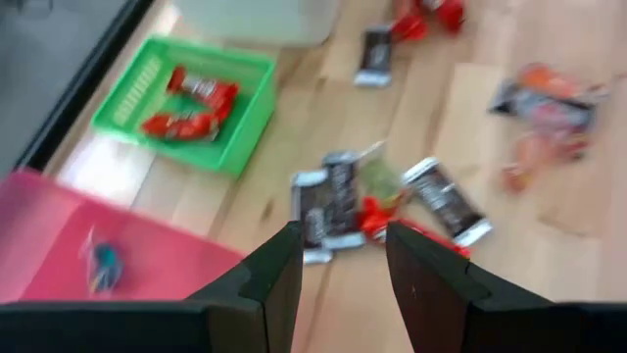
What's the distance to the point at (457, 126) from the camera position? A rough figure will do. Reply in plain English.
I'd say 29 cm.
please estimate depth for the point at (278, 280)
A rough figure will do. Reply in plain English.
Looks like 7 cm.
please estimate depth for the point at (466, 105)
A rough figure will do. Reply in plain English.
Somewhere near 29 cm.
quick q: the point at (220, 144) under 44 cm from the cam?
yes
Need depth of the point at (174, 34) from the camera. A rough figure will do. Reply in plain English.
The camera is 40 cm from the point at (174, 34).
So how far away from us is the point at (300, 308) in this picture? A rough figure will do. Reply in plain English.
Approximately 26 cm.
